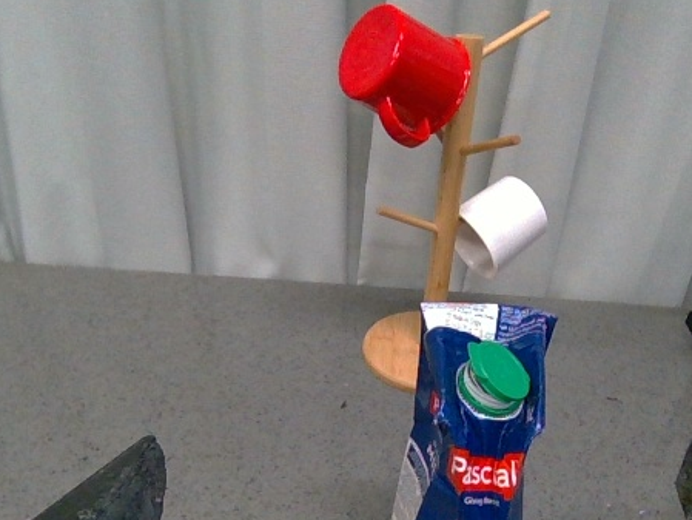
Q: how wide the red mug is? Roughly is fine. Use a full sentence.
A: The red mug measures 9 centimeters across.
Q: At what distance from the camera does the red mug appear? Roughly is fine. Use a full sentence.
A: The depth of the red mug is 41 centimeters.
